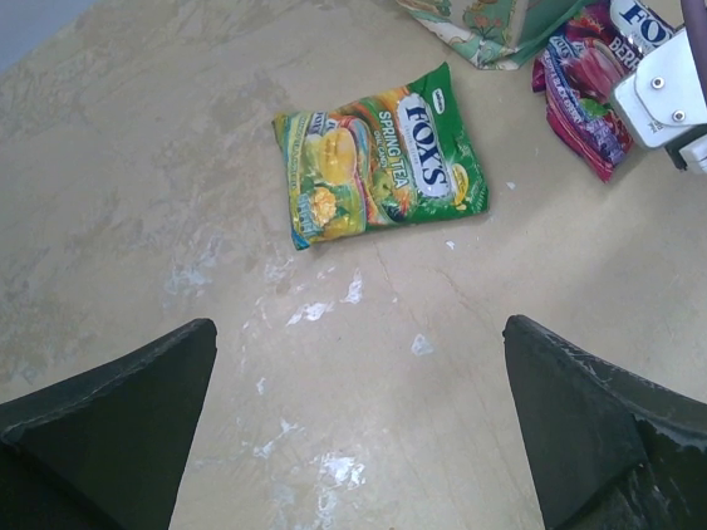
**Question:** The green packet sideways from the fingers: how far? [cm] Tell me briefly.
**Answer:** Best guess: 1.0 centimeters to the right.

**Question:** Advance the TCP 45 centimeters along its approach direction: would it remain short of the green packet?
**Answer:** No

